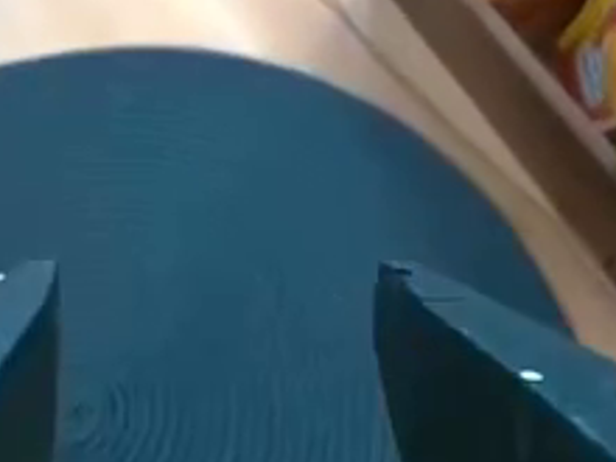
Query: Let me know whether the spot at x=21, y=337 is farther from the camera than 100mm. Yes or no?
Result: No
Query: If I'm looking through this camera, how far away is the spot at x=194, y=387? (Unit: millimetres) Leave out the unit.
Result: 351
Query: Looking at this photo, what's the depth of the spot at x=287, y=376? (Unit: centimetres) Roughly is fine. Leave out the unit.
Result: 35
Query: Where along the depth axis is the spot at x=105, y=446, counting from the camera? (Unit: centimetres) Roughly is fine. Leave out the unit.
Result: 34
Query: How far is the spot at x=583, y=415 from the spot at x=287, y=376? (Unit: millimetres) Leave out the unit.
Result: 283
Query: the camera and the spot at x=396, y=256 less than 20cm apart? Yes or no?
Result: No
